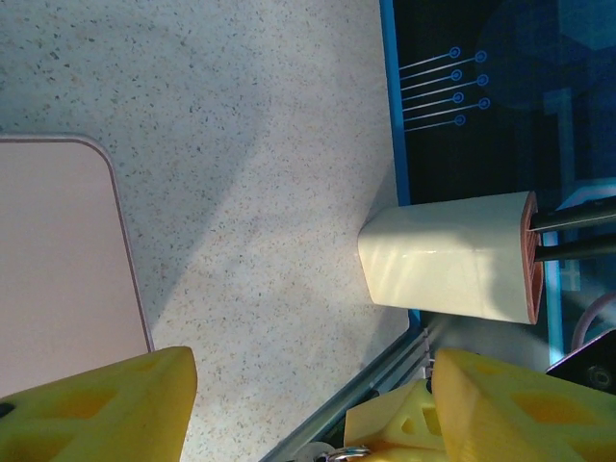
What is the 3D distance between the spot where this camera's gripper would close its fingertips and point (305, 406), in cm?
35.0

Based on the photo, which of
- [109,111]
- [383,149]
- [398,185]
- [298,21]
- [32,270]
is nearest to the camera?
[32,270]

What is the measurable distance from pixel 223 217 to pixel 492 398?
0.935 ft

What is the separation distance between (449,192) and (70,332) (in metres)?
0.605

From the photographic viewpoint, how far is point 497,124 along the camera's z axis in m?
0.584

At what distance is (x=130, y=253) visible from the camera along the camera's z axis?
173 millimetres

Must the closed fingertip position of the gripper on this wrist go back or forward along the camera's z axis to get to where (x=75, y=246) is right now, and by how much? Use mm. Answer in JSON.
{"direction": "forward", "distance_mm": 61}

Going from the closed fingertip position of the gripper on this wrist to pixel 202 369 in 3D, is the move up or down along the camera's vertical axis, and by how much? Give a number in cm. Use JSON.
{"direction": "down", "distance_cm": 7.8}

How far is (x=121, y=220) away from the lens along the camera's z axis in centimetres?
17.0

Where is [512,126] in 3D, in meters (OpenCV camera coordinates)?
(0.315, -0.160, 0.572)

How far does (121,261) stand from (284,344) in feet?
0.802

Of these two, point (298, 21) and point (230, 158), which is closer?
point (230, 158)

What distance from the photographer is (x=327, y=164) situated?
458mm

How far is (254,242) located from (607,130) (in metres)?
0.505

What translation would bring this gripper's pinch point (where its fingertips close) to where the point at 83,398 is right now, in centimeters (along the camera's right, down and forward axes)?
(-4.4, -0.2, -2.3)

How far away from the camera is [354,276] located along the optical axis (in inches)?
19.63

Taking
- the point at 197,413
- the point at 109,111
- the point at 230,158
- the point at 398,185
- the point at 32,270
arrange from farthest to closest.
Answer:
1. the point at 398,185
2. the point at 230,158
3. the point at 197,413
4. the point at 109,111
5. the point at 32,270

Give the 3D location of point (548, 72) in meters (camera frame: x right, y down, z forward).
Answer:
(0.348, -0.229, 0.537)

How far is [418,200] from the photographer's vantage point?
675mm

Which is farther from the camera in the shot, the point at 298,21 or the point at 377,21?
the point at 377,21

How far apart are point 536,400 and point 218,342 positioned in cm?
28.2

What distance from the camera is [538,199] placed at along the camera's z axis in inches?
22.16

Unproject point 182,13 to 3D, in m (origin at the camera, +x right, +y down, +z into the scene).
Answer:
(-0.101, -0.174, 0.299)

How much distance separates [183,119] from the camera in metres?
0.297

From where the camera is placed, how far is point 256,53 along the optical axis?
36.6 centimetres

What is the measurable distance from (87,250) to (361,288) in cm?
40.0

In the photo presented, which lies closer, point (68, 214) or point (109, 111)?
point (68, 214)
